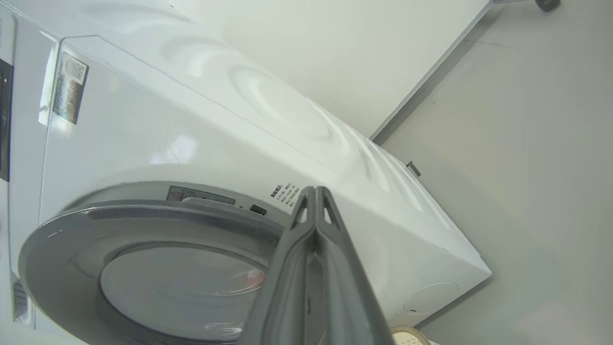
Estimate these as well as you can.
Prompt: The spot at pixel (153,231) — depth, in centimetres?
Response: 24.4

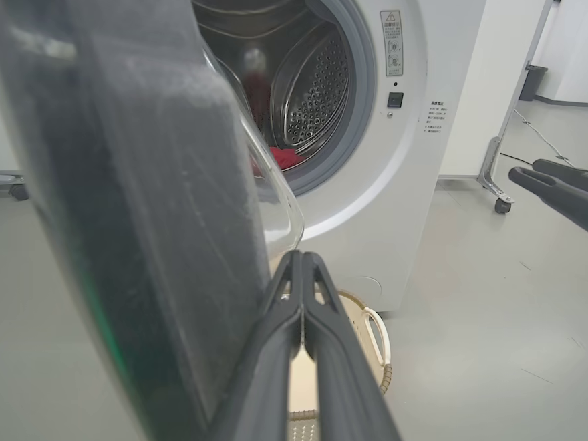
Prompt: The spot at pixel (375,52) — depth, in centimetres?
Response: 41.6

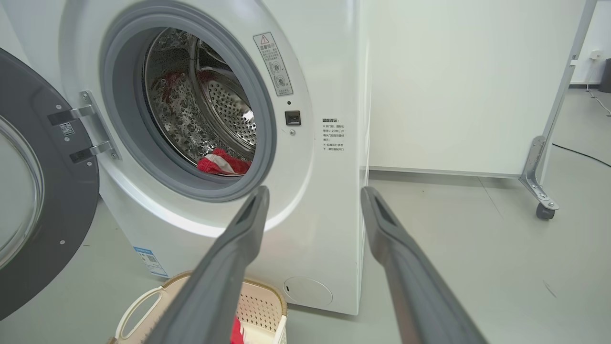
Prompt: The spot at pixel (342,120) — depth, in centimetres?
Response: 29.5

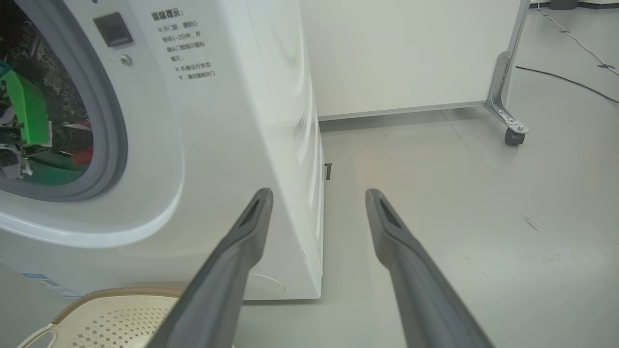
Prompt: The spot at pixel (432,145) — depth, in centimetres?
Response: 76.2

